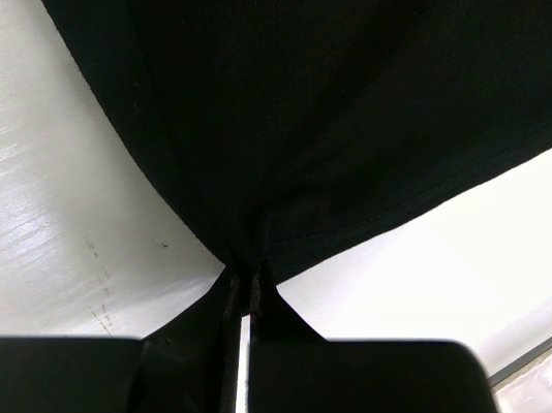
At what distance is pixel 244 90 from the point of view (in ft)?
0.371

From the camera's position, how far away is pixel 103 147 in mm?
107

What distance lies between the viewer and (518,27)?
0.141 m

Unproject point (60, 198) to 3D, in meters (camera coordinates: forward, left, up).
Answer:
(0.109, 0.059, 0.002)

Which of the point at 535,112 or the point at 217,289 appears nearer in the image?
the point at 217,289

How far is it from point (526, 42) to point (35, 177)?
0.165 meters

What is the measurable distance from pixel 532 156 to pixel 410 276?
0.254 feet

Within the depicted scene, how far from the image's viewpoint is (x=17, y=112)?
94 millimetres

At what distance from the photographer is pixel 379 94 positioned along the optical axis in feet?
0.429

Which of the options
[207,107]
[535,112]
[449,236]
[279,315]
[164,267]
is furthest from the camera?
[449,236]

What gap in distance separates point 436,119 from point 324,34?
5.7 centimetres

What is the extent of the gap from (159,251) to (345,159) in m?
0.070

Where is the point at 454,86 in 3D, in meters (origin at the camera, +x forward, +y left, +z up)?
(0.142, -0.062, 0.042)

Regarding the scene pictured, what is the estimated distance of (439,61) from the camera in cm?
13.4

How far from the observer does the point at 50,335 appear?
0.429 feet

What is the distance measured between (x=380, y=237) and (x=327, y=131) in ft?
0.219

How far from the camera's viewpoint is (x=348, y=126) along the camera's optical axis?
0.434 ft

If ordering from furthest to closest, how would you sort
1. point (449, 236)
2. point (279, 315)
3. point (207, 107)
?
1. point (449, 236)
2. point (207, 107)
3. point (279, 315)

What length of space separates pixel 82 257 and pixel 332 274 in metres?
0.100

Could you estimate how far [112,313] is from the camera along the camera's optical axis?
0.137 meters

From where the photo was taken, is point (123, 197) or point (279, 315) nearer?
point (279, 315)

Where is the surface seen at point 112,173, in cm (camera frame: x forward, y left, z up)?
(11.2, 4.6, 0.9)

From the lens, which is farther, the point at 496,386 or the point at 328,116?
the point at 496,386
